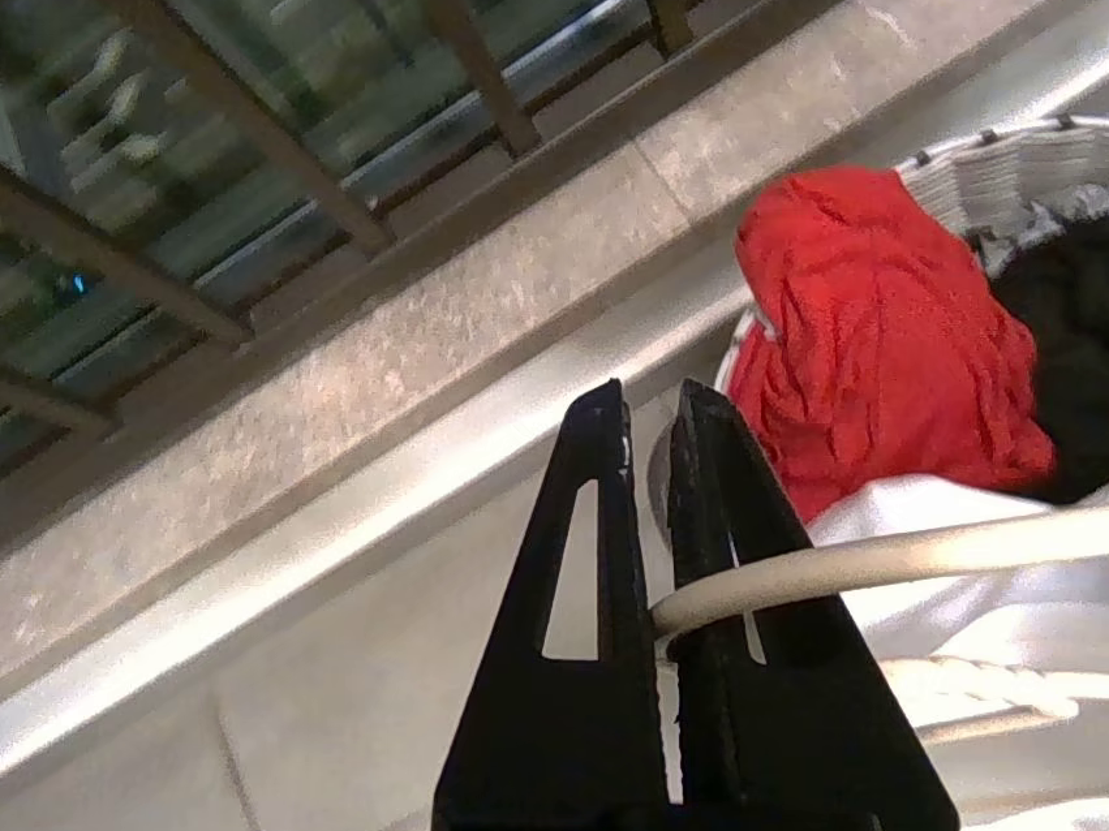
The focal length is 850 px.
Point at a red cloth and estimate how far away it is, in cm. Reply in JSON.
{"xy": [882, 392], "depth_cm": 46.1}
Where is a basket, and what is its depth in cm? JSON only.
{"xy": [981, 175], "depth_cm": 54.0}
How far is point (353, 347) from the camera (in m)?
0.66
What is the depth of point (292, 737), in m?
0.88
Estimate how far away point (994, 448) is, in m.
0.45
